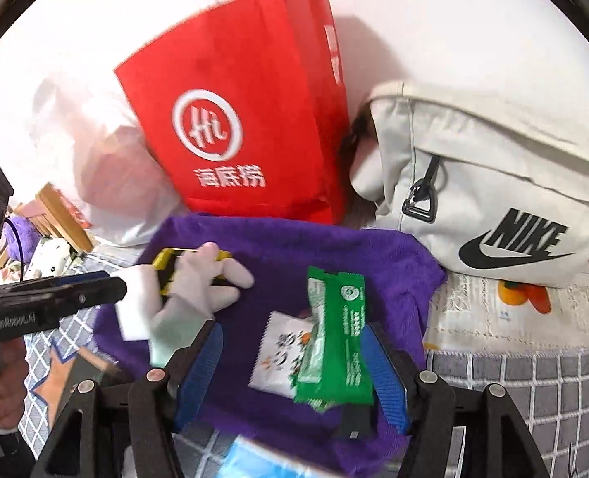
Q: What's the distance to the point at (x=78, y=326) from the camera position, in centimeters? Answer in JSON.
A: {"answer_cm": 28.2}
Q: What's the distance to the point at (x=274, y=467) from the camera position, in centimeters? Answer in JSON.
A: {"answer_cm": 10.3}
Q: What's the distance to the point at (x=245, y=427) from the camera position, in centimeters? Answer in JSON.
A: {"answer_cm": 14.5}
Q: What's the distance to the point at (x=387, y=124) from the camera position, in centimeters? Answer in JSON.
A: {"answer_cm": 19.7}
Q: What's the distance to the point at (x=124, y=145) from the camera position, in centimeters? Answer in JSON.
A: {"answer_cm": 30.5}
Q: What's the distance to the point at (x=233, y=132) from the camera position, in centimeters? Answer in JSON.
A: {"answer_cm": 22.8}
